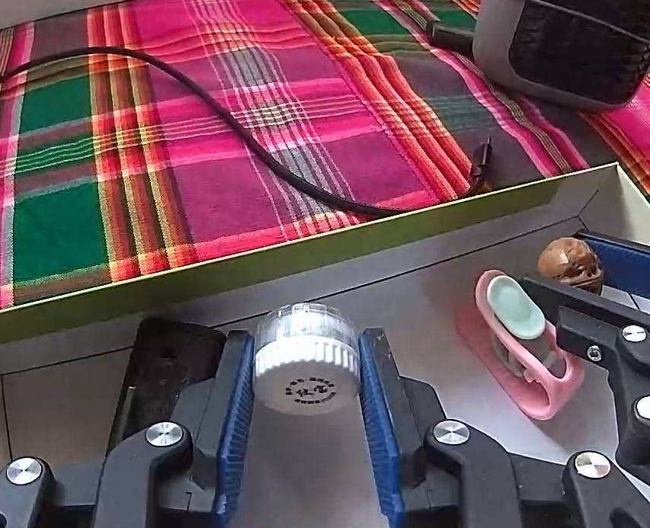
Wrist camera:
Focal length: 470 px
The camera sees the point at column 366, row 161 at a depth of 0.19 meters.
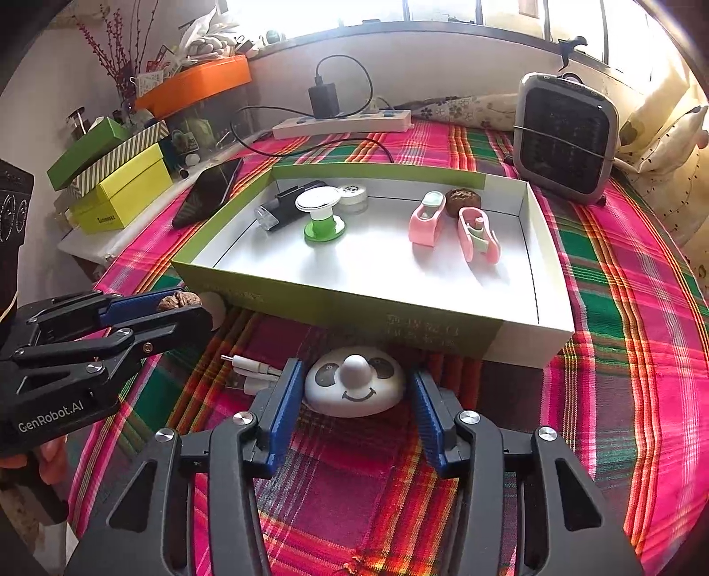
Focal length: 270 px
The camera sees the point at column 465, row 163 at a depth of 0.28 meters.
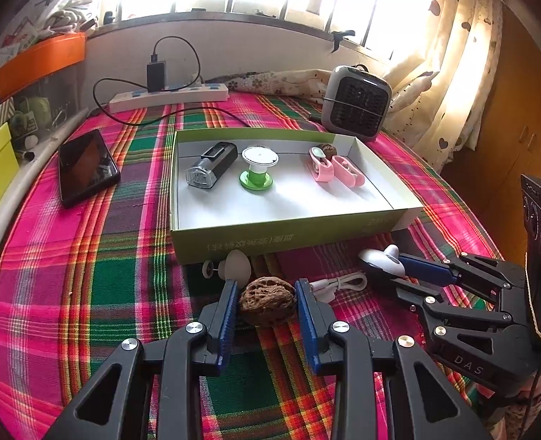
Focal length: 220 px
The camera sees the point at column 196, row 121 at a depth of 0.31 meters.
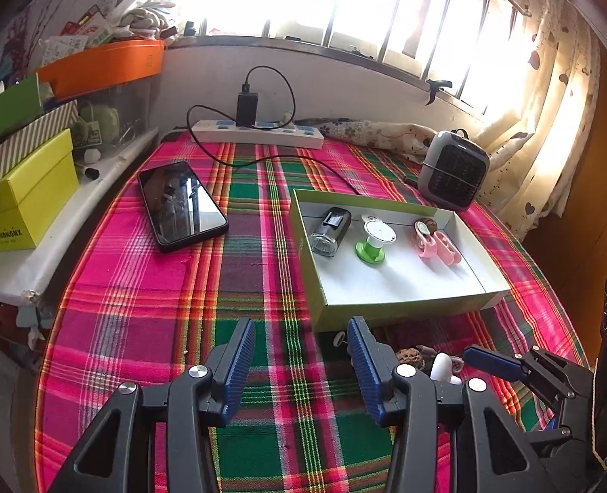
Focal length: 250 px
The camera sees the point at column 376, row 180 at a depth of 0.41 meters.
